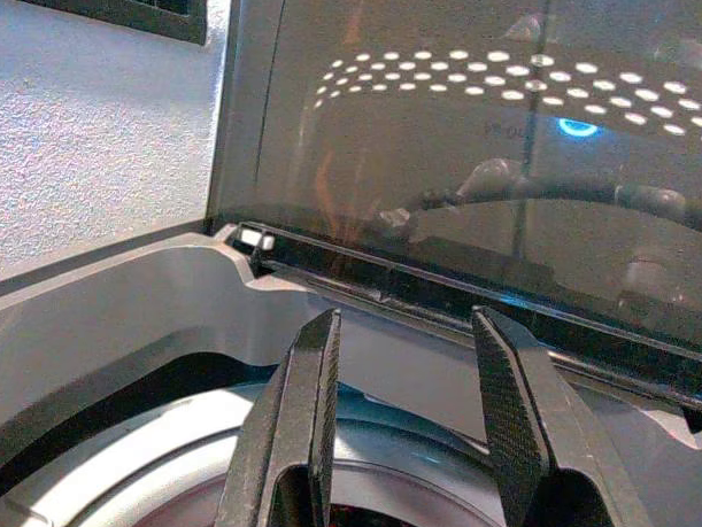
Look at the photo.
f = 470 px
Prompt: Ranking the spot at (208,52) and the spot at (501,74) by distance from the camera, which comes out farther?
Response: The spot at (208,52)

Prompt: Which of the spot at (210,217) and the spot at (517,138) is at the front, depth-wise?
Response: The spot at (517,138)

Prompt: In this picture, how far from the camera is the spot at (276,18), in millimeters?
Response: 330 mm

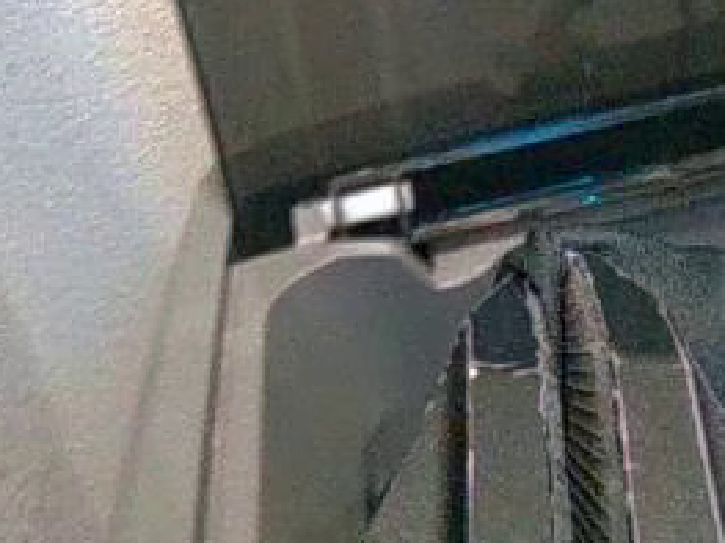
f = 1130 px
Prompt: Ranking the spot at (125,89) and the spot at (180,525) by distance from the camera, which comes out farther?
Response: The spot at (125,89)

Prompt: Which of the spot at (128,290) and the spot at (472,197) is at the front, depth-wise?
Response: The spot at (472,197)

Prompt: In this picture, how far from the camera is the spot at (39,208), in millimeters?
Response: 583 mm

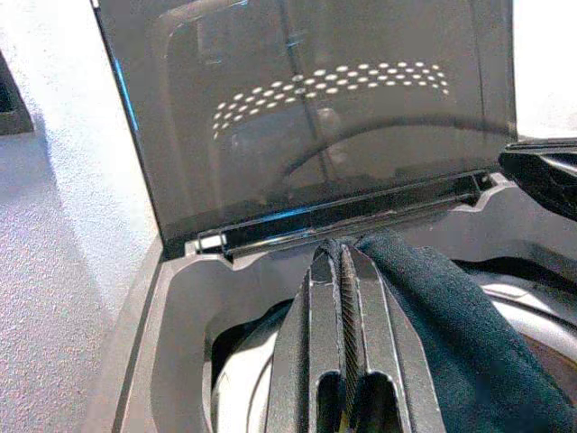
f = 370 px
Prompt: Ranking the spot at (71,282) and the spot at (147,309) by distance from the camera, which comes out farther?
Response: The spot at (71,282)

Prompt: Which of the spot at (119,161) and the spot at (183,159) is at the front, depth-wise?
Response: The spot at (183,159)

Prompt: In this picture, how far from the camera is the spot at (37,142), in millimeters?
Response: 452 mm

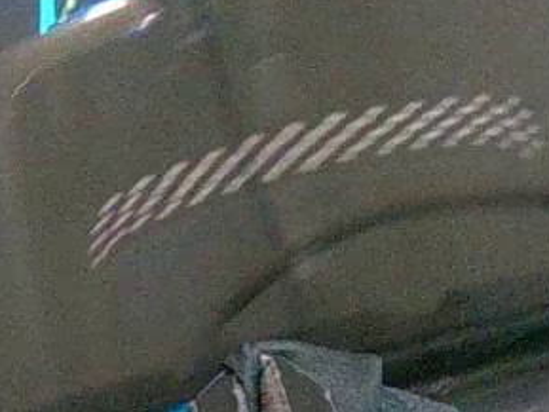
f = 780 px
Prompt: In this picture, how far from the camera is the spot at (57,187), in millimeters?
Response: 410 mm

